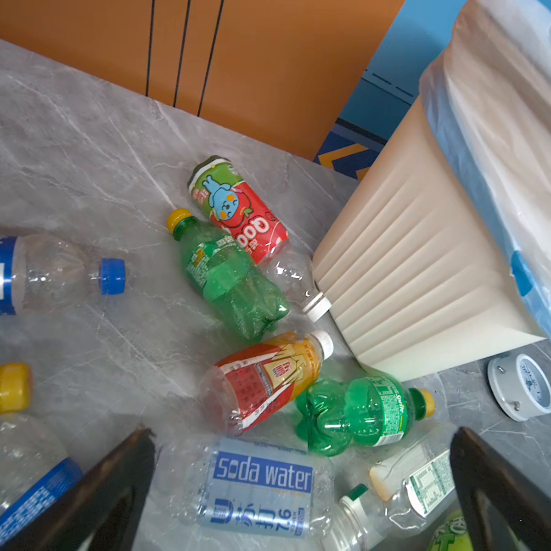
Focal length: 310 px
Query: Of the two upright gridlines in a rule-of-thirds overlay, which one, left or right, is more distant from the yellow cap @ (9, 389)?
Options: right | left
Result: right
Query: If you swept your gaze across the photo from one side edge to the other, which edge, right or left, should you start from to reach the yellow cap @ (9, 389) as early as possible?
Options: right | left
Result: left
